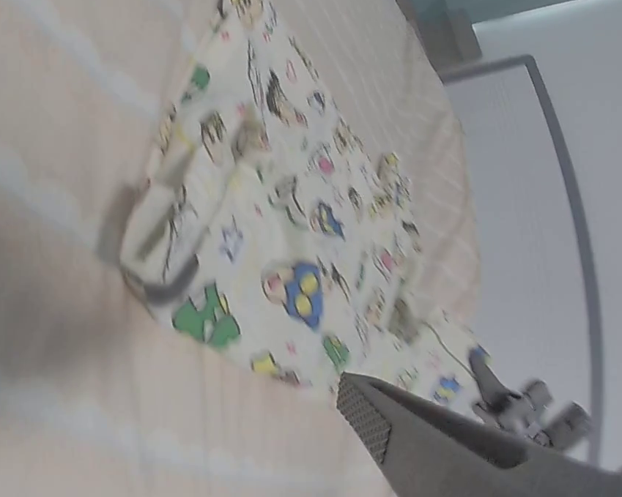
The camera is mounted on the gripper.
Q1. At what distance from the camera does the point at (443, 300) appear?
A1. 0.862 m from the camera.

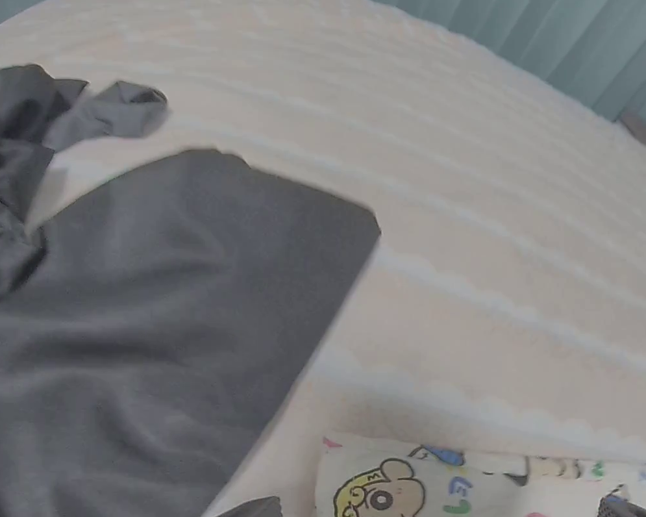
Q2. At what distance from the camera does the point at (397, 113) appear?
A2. 0.357 m from the camera.

